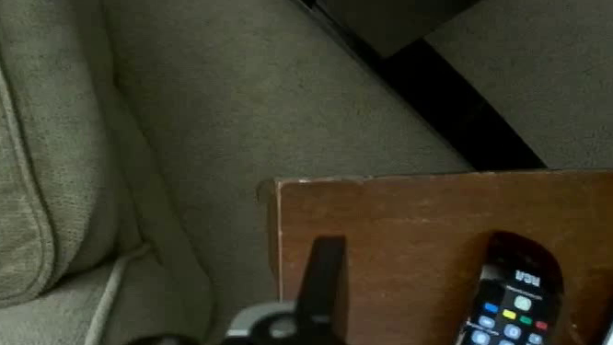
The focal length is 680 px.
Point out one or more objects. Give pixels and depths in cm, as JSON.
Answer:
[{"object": "black remote", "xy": [504, 327], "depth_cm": 33.1}]

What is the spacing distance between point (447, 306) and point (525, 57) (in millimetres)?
668

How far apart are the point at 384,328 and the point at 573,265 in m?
0.11

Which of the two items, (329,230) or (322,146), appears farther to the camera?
(322,146)

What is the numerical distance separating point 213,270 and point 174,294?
0.990ft

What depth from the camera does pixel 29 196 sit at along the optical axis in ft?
1.59

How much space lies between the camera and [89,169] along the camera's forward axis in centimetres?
51.7

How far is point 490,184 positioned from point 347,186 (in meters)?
0.08

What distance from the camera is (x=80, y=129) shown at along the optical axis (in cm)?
51.8

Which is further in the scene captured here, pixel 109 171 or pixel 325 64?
pixel 325 64

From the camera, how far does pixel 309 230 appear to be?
0.35 metres

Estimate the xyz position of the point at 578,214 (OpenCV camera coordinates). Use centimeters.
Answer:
(15.3, 2.4, 36.3)

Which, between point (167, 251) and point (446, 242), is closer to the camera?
point (446, 242)

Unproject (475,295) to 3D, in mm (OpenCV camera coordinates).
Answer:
(86, 63, 337)

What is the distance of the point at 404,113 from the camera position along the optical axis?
37.88 inches

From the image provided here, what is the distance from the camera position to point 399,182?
0.35 metres

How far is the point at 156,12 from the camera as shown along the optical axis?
0.93 metres

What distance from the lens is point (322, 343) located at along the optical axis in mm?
111
